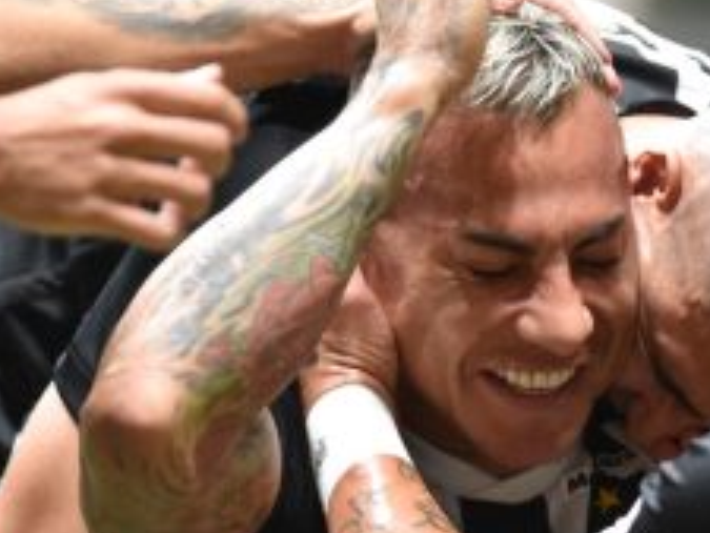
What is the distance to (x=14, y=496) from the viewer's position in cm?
954

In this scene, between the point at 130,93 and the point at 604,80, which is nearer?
the point at 130,93

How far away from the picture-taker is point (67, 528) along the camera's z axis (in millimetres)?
9499

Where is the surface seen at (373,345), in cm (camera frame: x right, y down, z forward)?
(2, 10, 928)

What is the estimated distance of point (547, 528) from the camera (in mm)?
9614

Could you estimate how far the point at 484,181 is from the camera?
30.1ft

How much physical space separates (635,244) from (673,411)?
0.26 meters

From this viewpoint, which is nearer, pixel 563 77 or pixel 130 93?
pixel 130 93

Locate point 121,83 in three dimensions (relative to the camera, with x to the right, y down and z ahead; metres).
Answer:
(-0.23, -0.18, 7.08)

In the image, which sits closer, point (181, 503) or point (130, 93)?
point (130, 93)

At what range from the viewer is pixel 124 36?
9.77m

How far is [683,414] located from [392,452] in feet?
2.46

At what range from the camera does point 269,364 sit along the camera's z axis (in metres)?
8.47

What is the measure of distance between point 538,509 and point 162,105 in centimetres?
263

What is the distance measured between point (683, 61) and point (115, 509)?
7.09ft

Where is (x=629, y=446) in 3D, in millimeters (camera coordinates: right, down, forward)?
(374, 245, 9688)

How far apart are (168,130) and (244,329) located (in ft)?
4.61

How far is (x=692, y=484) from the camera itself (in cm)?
778

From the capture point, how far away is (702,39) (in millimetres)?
31282

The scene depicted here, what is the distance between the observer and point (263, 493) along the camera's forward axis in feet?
29.6

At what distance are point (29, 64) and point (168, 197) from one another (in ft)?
8.12
